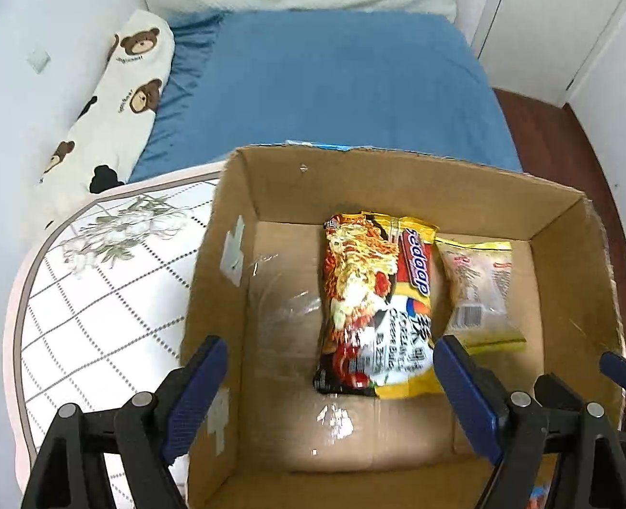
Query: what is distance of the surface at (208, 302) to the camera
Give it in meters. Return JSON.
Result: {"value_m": 0.183}
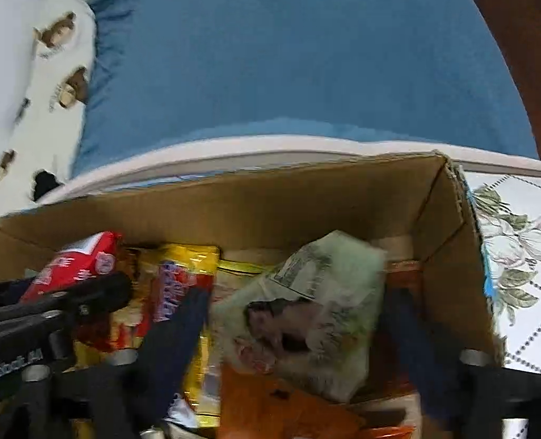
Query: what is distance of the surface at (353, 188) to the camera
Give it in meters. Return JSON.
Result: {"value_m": 0.145}
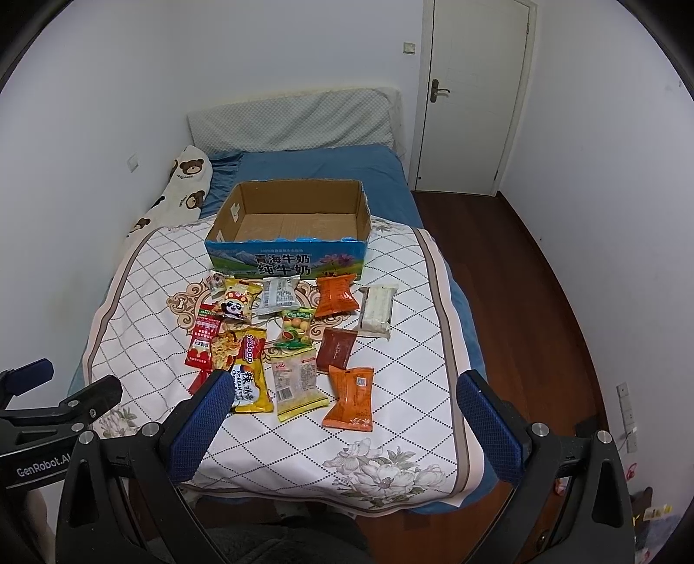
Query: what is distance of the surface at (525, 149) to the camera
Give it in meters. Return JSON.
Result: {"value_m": 1.612}
